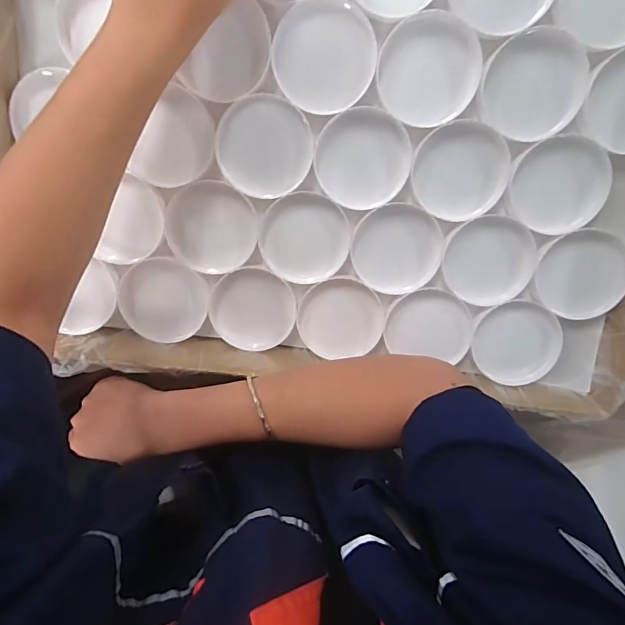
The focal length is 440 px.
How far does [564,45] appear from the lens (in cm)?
33.0

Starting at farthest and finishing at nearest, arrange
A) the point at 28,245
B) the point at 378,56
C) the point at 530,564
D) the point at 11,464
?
the point at 378,56 > the point at 28,245 > the point at 530,564 > the point at 11,464

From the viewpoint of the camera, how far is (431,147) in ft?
1.162

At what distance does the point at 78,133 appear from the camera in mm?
258

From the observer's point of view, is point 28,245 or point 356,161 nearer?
point 28,245

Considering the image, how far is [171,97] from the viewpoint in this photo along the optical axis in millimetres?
351

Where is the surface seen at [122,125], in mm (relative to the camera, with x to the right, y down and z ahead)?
(-120, -118, 277)

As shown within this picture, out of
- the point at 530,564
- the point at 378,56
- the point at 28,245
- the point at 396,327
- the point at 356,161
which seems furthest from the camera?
the point at 396,327

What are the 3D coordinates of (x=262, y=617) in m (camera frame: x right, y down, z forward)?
(-0.024, 0.143, 0.205)

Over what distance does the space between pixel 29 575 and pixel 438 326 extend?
329mm

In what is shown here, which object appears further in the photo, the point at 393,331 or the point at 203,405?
the point at 393,331

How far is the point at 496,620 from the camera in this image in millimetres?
206

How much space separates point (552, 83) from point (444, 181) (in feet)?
0.350

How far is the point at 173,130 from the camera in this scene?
14.15 inches

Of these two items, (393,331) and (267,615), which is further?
(393,331)

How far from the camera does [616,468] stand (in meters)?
0.736

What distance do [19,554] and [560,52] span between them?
1.499ft

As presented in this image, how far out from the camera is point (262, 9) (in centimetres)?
32.1

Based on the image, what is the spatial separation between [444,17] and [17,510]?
400 millimetres

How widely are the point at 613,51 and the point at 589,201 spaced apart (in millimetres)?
109

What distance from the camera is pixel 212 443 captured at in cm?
34.9

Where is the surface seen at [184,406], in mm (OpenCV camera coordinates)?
(-103, 75, 352)

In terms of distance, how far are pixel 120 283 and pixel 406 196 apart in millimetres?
260
